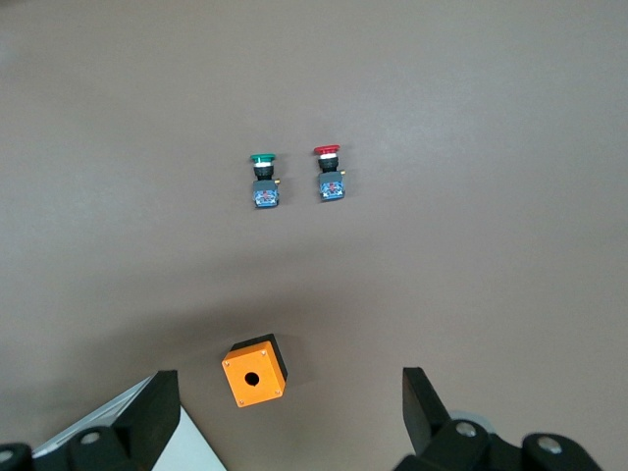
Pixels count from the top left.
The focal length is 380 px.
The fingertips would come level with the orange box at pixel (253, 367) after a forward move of 38 centimetres.
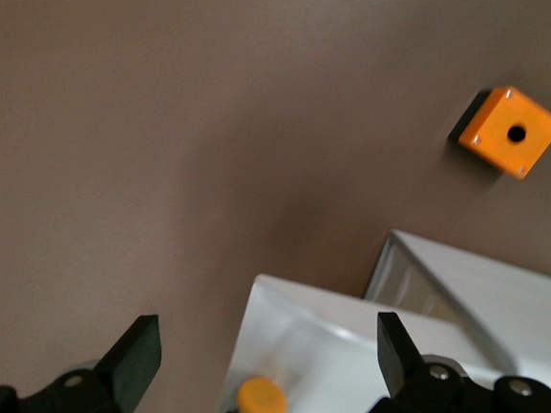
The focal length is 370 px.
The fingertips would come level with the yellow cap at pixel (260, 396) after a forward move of 10 centimetres.
